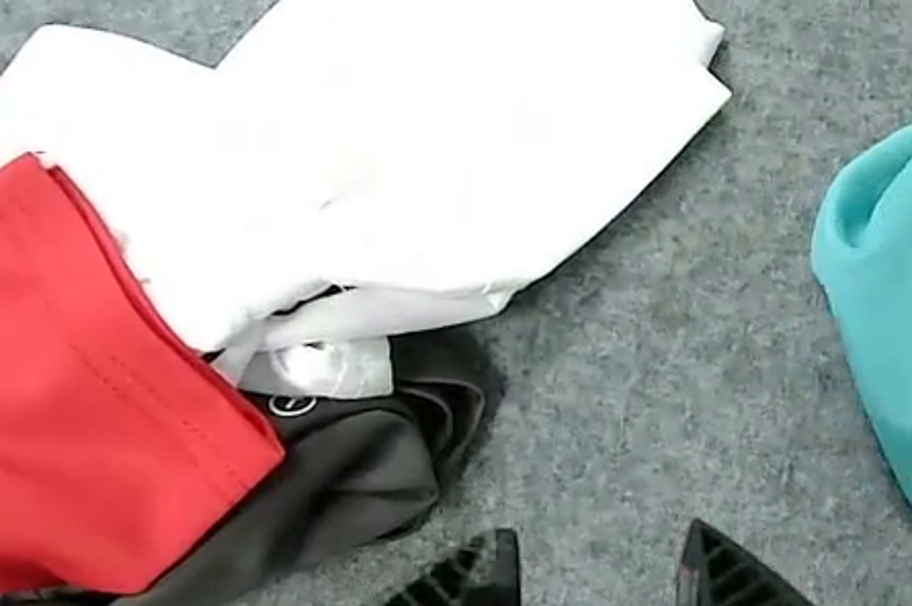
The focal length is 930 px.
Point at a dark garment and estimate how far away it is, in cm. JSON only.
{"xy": [365, 467], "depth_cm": 25.2}
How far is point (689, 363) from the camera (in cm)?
28.0
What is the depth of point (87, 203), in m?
0.239
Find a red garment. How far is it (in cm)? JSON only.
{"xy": [89, 447], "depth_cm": 23.2}
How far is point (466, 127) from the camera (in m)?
0.291
